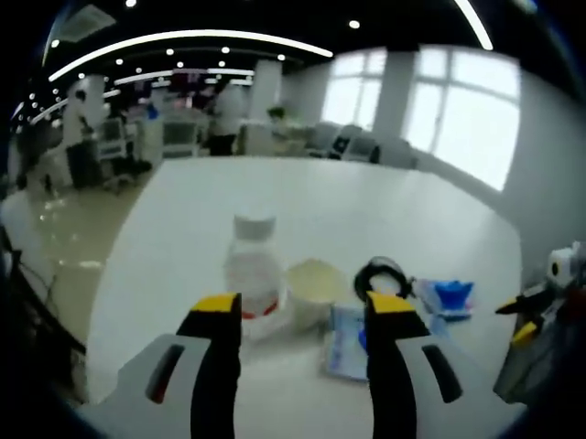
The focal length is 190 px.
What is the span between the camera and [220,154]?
7.749ft

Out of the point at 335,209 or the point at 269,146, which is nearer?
the point at 335,209

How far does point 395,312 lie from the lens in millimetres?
78

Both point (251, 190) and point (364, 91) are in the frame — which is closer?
point (251, 190)

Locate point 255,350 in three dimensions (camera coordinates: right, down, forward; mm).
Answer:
(-54, 164, 191)

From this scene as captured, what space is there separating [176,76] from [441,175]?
3859mm

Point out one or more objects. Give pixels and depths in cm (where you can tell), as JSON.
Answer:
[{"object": "black cable coil", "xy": [385, 270]}, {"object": "clear bottle", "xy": [254, 267]}, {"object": "paper cup", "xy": [313, 291], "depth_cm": 20.5}]

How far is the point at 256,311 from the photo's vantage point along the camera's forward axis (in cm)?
17.0

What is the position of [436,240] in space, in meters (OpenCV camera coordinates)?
(0.425, 0.078, 0.502)

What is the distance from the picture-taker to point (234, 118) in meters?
2.16

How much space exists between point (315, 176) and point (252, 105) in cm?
505.8

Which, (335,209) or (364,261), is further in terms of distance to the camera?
(335,209)

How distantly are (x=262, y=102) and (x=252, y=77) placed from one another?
3.047 feet

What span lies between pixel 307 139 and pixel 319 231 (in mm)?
2608

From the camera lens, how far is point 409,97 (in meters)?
2.20

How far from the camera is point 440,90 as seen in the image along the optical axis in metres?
1.71

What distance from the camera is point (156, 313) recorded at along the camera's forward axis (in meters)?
0.19

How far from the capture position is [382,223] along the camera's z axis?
536 millimetres
